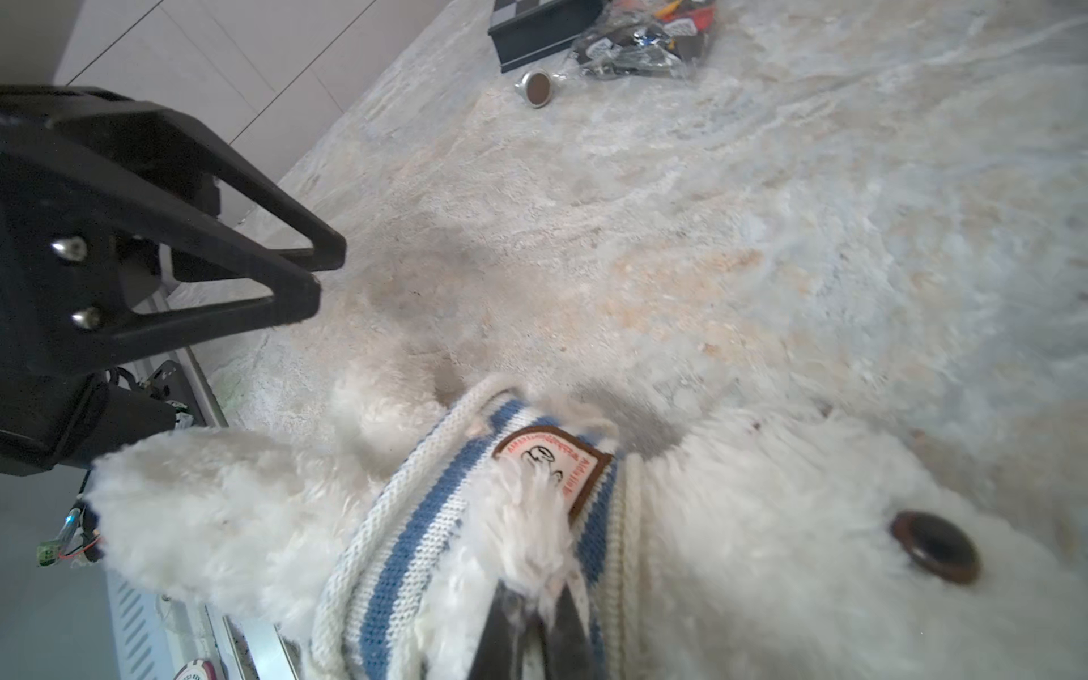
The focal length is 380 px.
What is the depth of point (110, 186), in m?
0.10
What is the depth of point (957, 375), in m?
0.17
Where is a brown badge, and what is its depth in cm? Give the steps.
Location: (542, 445)
Endpoints: (521, 429), (592, 489)
Span in the image = √((592 − 521)² + (489 − 429)²) = 93 px
Real span ≈ 3.0 cm
Distance = focal length × real span ÷ span in the image = 380 × 3.0 ÷ 93 = 12.3 cm
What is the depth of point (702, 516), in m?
0.11
